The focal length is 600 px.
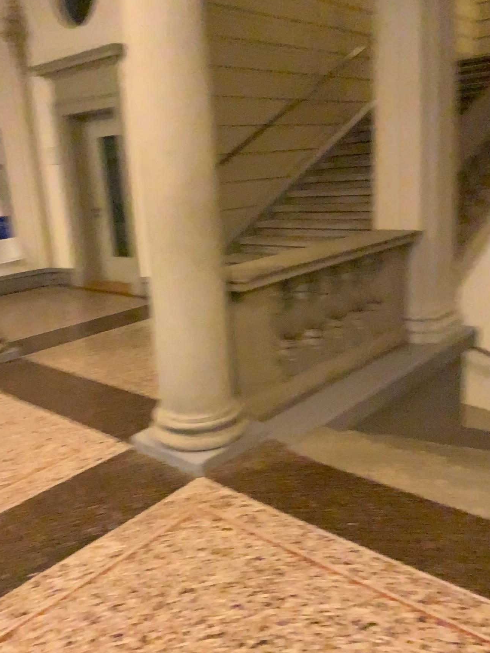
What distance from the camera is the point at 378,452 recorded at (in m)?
3.05

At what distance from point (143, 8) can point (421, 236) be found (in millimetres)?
2857

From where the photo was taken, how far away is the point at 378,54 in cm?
444

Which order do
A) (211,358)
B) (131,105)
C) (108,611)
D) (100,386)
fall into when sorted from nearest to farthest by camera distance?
(108,611) < (131,105) < (211,358) < (100,386)

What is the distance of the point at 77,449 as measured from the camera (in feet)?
10.8

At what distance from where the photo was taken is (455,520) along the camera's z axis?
2501 millimetres

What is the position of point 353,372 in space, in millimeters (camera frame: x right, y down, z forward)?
(762, 323, 4267)

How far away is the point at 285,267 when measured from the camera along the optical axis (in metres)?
3.65

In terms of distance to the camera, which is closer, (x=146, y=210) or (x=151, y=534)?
(x=151, y=534)

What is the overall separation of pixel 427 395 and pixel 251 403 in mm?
2085

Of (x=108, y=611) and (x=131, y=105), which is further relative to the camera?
(x=131, y=105)

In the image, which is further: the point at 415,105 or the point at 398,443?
the point at 415,105

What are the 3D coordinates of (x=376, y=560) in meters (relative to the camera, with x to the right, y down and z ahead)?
(0.48, 0.86, 2.27)

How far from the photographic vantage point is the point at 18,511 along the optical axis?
8.91 ft

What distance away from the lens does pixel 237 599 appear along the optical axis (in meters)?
2.11

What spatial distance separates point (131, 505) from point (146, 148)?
162 cm

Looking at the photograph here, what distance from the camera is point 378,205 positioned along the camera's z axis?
4.69 m

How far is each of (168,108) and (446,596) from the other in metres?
2.24

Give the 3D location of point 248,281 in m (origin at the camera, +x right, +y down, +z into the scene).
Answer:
(0.02, -0.26, 3.41)

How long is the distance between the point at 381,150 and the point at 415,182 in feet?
1.16

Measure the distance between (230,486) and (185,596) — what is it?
744 millimetres

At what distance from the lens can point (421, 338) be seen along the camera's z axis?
4.86 m

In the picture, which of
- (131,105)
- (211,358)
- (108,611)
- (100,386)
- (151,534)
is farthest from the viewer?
(100,386)
